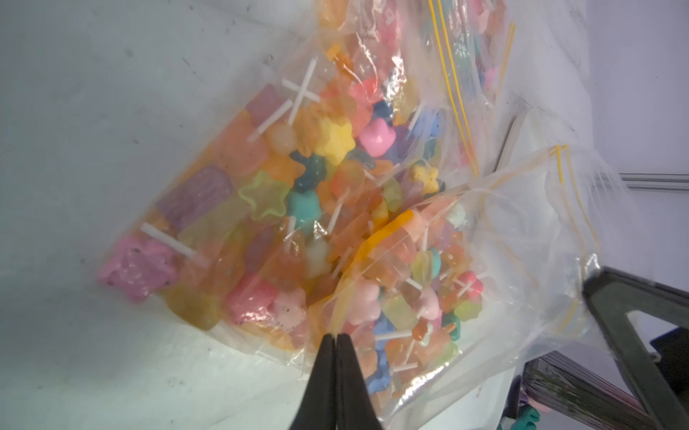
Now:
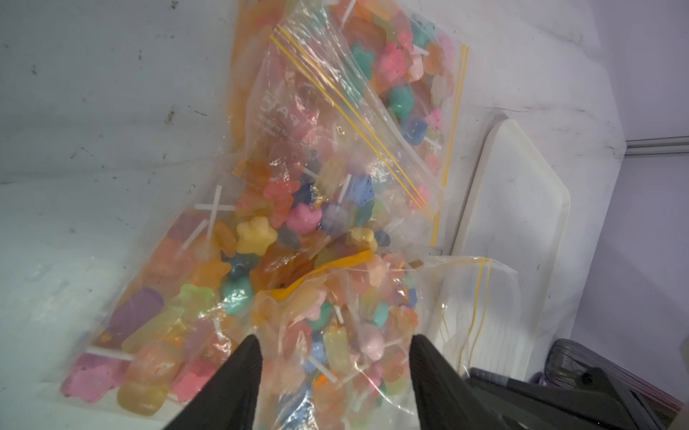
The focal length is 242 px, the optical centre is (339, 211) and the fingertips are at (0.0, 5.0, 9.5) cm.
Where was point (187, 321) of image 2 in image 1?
[255, 221]
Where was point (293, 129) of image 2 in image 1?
[384, 28]
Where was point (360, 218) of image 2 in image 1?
[425, 153]
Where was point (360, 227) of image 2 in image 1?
[425, 163]
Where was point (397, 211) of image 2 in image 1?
[452, 159]
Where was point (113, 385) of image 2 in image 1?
[168, 281]
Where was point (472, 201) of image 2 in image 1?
[502, 164]
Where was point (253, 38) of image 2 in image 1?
out of view
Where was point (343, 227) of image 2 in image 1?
[410, 157]
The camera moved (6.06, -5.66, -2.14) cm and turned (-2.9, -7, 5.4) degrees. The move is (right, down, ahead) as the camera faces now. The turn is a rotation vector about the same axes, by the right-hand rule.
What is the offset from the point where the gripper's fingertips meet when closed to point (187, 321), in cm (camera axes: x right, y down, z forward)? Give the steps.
Match in image 1: (255, 221)
Lens distortion: small
Corrected for the turn = (255, 221) rotated by (2.9, 7, -5.4) degrees = (288, 215)
Shift in y = 215 - 321 = -106 px
Pixels from centre = 215 - 211 = 4 px
Depth = (focal length * move down - pixels from centre * move ahead) / shift = (242 * (-5.66) - 4 * (-2.14)) / (-106) = (-1369.72 - (-8.56)) / (-106) = -1361.16 / (-106) = 12.8 cm
Right of the camera ≈ -8.1 cm
Down from the camera ≈ 5.4 cm
From the fingertips = (right, down, depth) - fingertips = (-8.1, 5.4, 12.8) - (0.0, 5.0, 9.5) = (-8.1, 0.4, 3.3) cm
Between the fingers? no
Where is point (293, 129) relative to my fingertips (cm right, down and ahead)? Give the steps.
Match in image 1: (384, 28)
Lens distortion: small
Corrected for the turn = (384, 28) rotated by (2.9, 7, -5.4) degrees = (398, -3)
Shift in y = -3 - 129 = -132 px
Pixels from centre = -3 - 211 = -214 px
Depth = (focal length * move down - pixels from centre * move ahead) / shift = (242 * (-5.66) - (-214) * (-2.14)) / (-132) = (-1369.72 - 457.96) / (-132) = -1827.68 / (-132) = 13.8 cm
Right of the camera ≈ -2.7 cm
Down from the camera ≈ -4.4 cm
From the fingertips = (right, down, depth) - fingertips = (-2.7, -4.4, 13.8) - (0.0, 5.0, 9.5) = (-2.7, -9.4, 4.3) cm
Between the fingers? no
